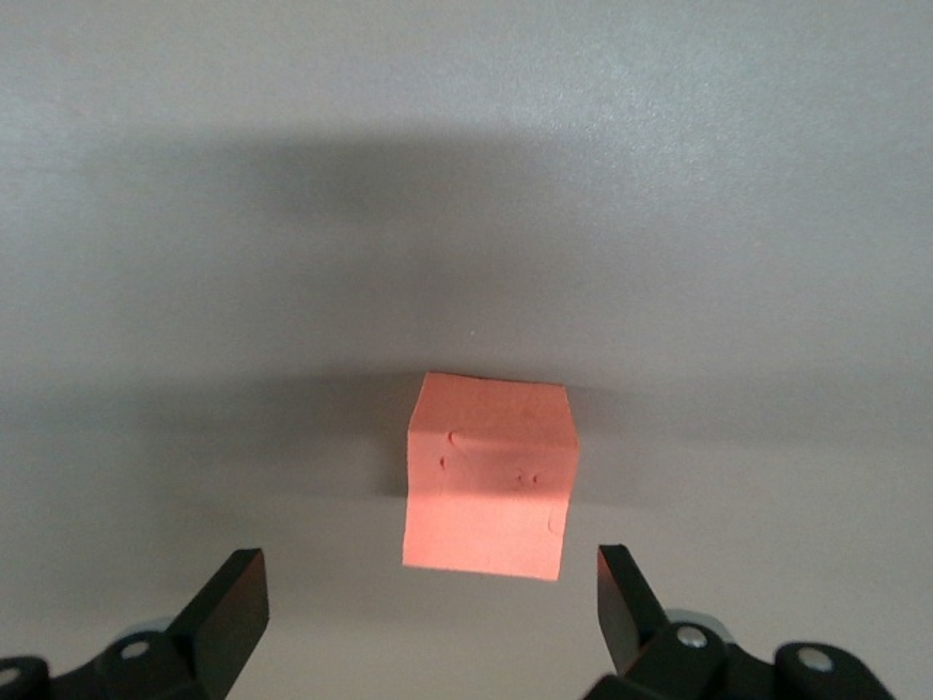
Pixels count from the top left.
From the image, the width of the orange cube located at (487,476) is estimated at 6 centimetres.
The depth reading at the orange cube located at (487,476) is 22 centimetres.
